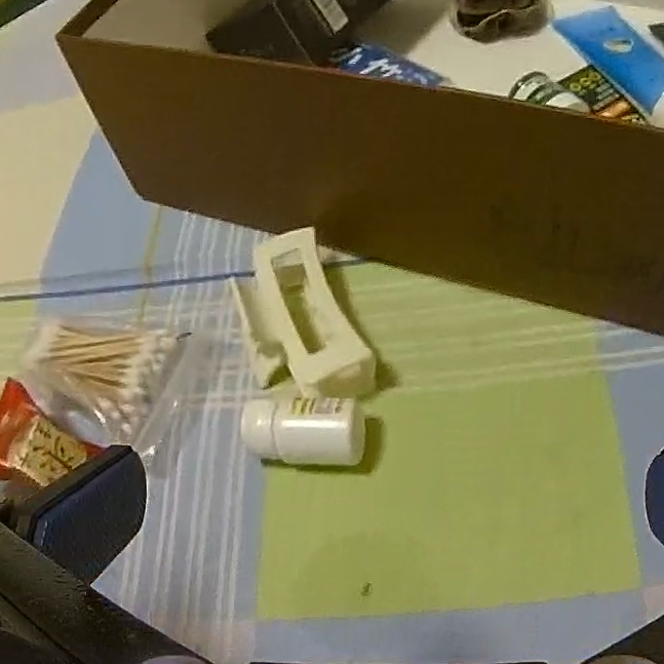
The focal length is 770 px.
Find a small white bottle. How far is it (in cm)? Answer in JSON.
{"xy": [307, 430], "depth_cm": 29.9}
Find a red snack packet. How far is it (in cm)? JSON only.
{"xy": [25, 443], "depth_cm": 30.4}
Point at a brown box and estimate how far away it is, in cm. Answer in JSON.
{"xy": [451, 187], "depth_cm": 30.8}
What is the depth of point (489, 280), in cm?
35.0
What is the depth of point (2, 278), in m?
0.411
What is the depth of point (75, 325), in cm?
35.8
